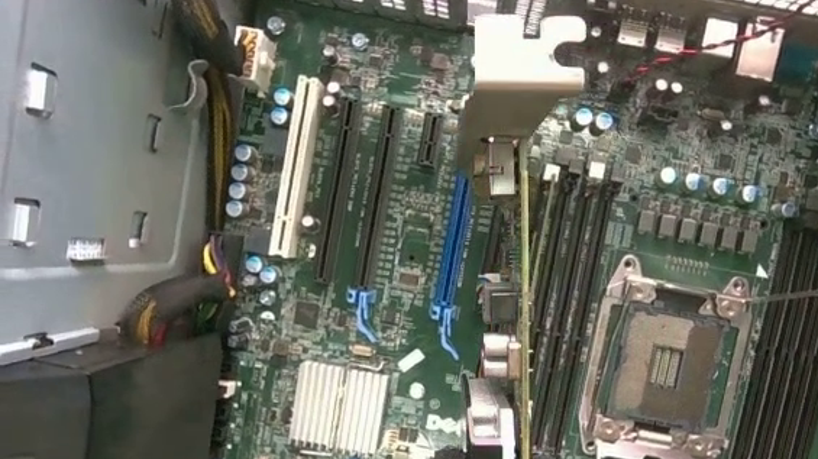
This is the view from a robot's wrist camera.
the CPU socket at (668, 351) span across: 7.7 centimeters
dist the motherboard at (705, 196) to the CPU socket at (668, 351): 7.9 centimeters
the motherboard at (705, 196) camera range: 28.1 centimeters
